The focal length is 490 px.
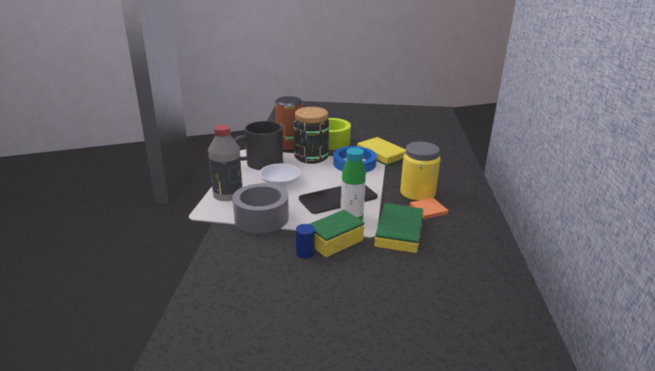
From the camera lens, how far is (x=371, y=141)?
1205 millimetres

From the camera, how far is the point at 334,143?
3.964 feet

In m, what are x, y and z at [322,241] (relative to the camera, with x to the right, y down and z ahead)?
(-0.008, 0.092, 0.803)

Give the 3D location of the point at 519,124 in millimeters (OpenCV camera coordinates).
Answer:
(513, -162, 1303)

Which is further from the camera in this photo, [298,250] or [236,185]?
[236,185]

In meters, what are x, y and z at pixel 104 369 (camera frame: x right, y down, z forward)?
(-0.712, 0.588, 1.557)

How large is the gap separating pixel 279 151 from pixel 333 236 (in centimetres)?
36.2

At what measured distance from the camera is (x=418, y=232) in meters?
0.84

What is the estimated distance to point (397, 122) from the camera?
139.7cm

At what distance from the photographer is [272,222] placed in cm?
86.9

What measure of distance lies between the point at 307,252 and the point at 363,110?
77.6cm

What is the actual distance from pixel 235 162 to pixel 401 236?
0.35 meters

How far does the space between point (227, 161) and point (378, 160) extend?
38.0 cm

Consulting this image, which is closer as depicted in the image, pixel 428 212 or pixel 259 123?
pixel 428 212

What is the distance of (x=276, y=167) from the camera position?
1075mm

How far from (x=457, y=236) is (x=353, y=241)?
195mm

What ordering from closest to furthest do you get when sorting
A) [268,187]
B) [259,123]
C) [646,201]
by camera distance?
[646,201]
[268,187]
[259,123]

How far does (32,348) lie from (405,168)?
143.8cm

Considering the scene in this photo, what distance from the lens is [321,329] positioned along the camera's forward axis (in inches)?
26.32

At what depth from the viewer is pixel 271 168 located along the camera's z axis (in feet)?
3.51

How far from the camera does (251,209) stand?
85.1 centimetres

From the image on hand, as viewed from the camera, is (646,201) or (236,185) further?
(236,185)

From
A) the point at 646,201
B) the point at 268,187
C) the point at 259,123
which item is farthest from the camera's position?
the point at 259,123
